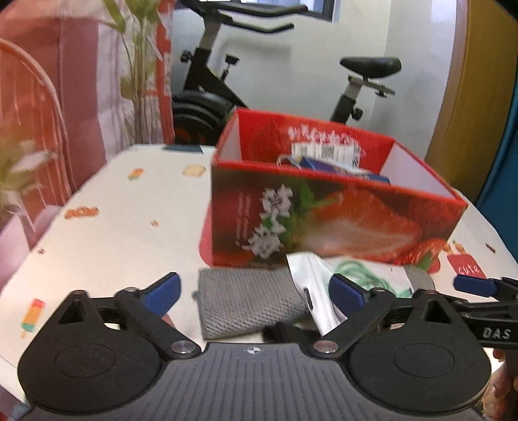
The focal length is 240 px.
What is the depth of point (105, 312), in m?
0.080
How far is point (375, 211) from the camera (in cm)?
22.2
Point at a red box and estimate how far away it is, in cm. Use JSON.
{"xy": [270, 211], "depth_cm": 22.7}
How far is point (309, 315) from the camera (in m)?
0.219
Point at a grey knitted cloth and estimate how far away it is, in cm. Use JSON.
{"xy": [238, 301], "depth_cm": 21.6}
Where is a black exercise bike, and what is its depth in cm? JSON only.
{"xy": [204, 107], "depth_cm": 83.9}
